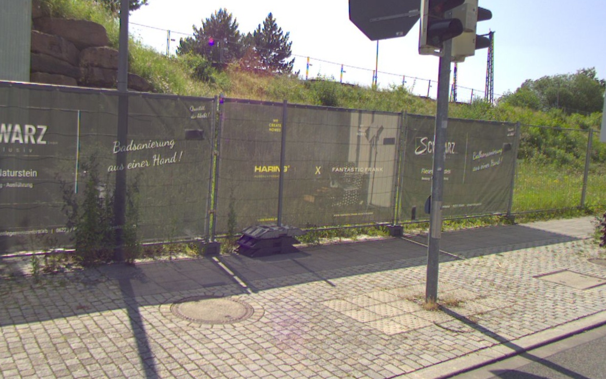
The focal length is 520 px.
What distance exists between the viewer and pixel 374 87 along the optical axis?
38.3m

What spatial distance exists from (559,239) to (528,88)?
259 feet

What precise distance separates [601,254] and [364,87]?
29.9 meters

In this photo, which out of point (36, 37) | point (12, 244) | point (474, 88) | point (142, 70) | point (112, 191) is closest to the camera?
point (12, 244)

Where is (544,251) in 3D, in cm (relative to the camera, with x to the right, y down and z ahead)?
(345, 85, 813)

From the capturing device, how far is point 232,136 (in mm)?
6709

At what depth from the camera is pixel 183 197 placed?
635 centimetres

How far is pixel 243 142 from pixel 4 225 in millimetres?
3067

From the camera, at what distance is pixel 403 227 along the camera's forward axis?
8920 mm

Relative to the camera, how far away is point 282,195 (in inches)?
280

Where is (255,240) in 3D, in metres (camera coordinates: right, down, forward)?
(-0.63, 0.63, 6.78)

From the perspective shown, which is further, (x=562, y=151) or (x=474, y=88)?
(x=474, y=88)

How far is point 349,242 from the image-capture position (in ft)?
25.9

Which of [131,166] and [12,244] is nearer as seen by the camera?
[12,244]

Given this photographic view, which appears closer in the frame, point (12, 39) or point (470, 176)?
point (12, 39)

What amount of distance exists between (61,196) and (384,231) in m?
5.32

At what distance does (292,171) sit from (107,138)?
8.93 feet

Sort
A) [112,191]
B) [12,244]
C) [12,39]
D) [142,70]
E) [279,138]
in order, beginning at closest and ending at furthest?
[12,244]
[112,191]
[279,138]
[12,39]
[142,70]

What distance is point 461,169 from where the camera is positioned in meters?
9.78

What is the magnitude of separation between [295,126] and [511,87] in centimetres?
8240

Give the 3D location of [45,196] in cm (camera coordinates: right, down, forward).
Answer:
(-279, 8, 530)

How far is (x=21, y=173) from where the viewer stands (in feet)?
16.7

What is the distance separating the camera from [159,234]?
6.28 m
